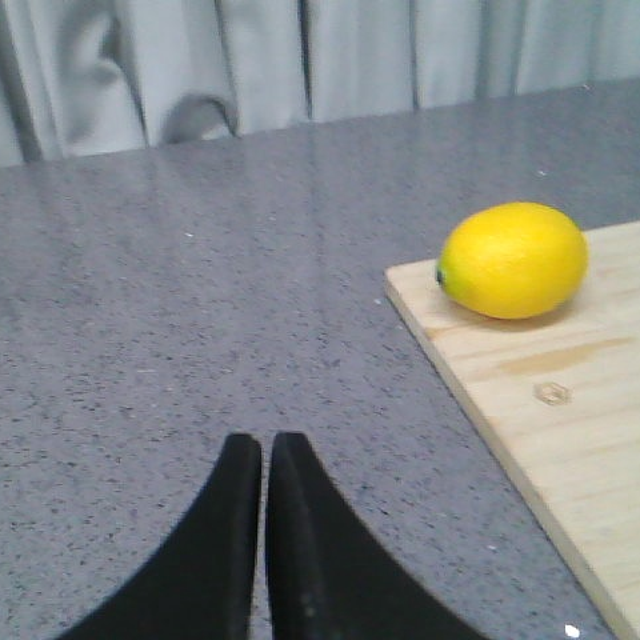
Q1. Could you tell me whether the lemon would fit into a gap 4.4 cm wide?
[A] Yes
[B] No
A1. B

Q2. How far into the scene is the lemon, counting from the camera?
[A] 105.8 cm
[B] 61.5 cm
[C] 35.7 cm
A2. C

